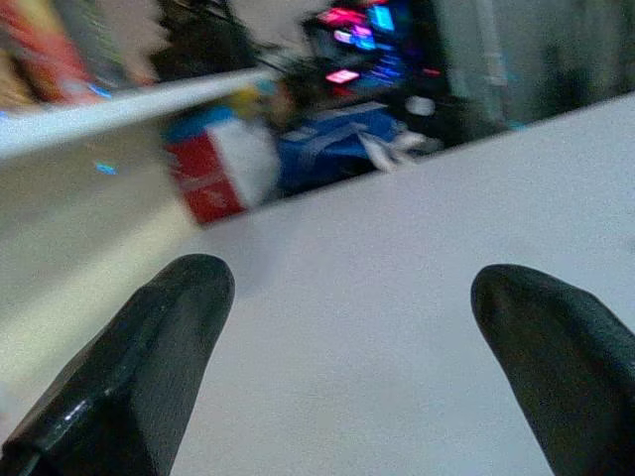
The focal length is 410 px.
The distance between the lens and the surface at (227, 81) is 35.9 inches.
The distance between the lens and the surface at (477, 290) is 4.1 inches.
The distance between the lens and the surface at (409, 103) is 41.8 inches.
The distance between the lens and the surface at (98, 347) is 2.5 inches.
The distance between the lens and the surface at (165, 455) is 2.8 inches.
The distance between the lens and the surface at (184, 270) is 3.4 inches.
